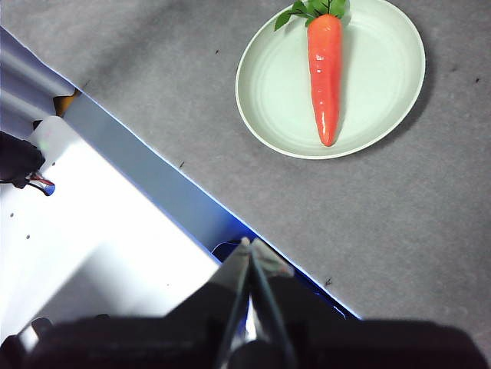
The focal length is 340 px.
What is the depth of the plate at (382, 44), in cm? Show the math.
Real span ≈ 20.0 cm
Opposite edges: (236, 92), (424, 68)
Span in the image = √((424 − 236)² + (92 − 68)²) = 190 px
Distance = focal length × real span ÷ span in the image = 340 × 20.0 ÷ 190 = 35.8 cm
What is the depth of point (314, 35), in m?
0.37
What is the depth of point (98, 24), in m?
0.54
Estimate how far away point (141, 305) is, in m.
0.39
